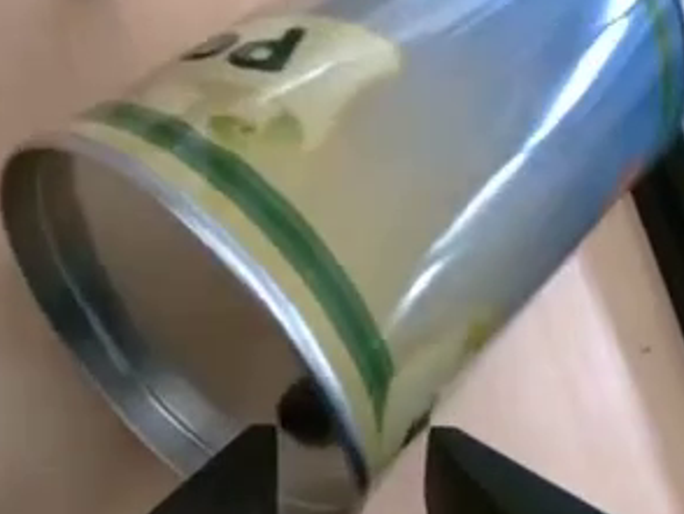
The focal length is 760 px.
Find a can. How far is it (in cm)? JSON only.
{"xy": [294, 222], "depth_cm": 8.5}
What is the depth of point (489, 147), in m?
0.10
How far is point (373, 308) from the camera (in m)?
0.09
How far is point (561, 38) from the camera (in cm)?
10.6
